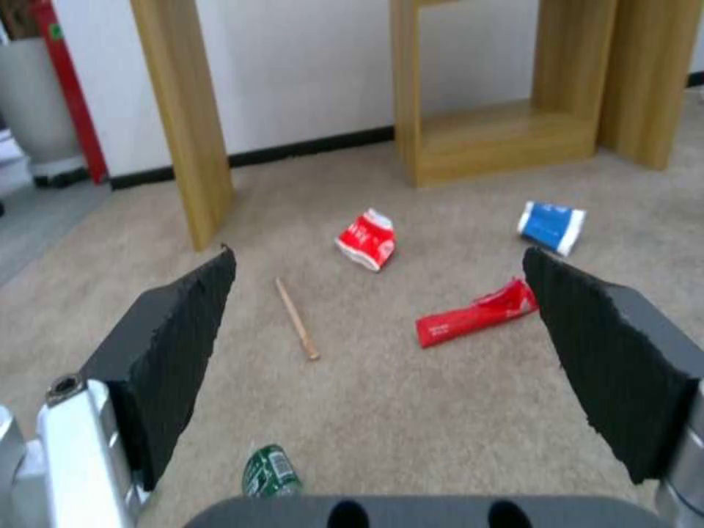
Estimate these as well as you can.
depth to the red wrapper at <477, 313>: 24.7 inches
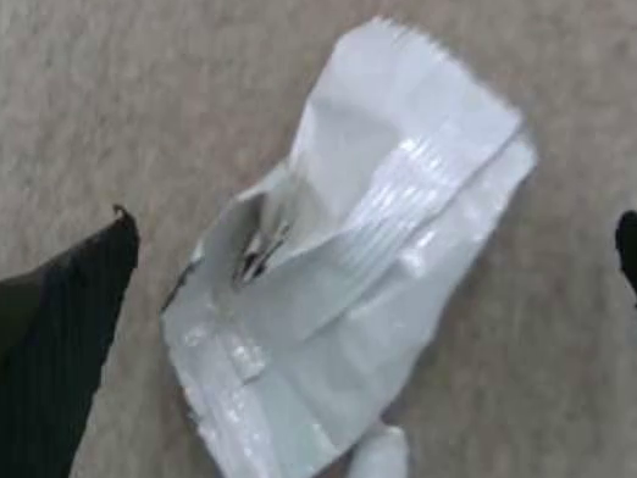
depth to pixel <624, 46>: 5.2 inches
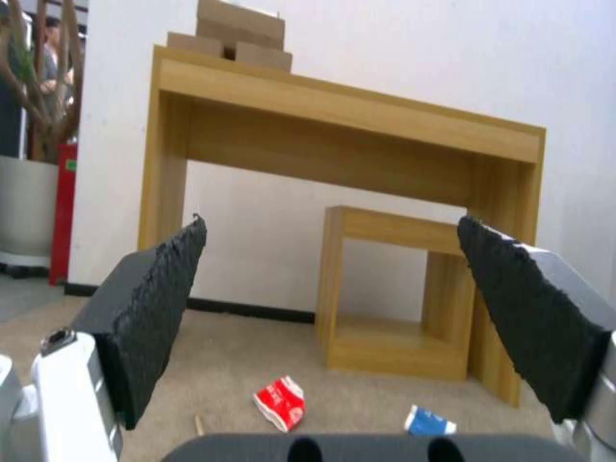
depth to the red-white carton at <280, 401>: 34.2 inches
